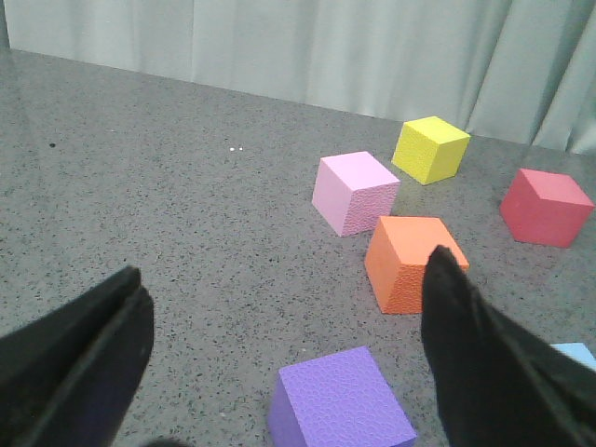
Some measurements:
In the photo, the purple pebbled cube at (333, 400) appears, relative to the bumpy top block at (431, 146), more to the left.
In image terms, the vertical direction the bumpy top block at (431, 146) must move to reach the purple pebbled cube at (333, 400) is down.
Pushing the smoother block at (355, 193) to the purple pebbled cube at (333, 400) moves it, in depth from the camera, closer
